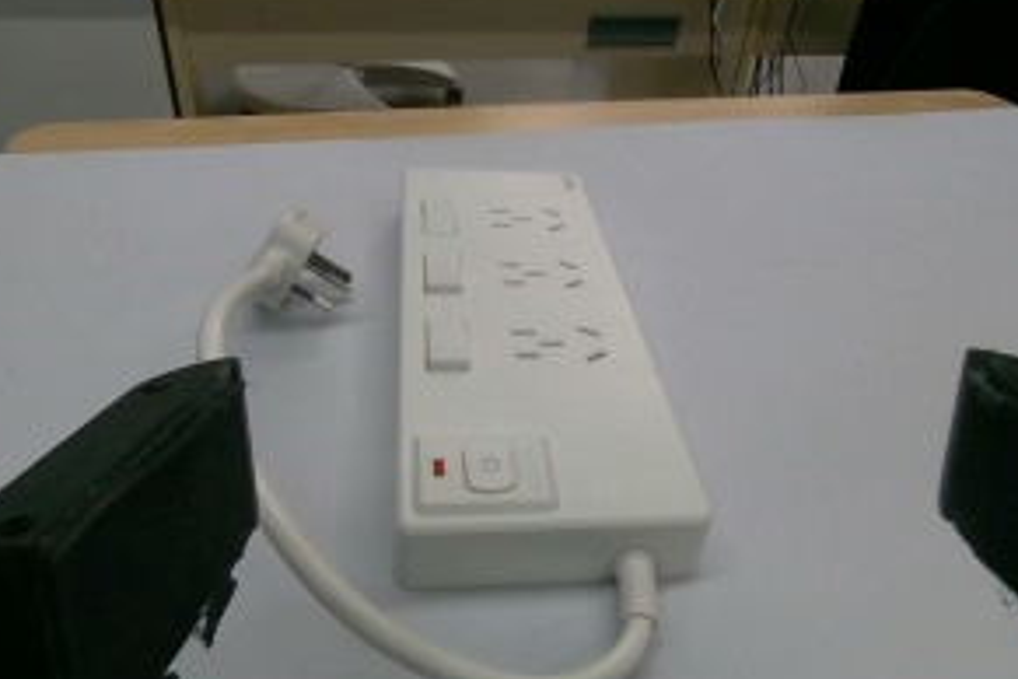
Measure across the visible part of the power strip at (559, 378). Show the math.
True span ≈ 8.4 cm
Edge pixels: (400, 378), (655, 378)
Span in pixels = 655 - 400 = 255 px
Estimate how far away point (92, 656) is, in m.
0.062
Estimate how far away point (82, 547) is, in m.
0.060
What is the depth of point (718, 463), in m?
0.260
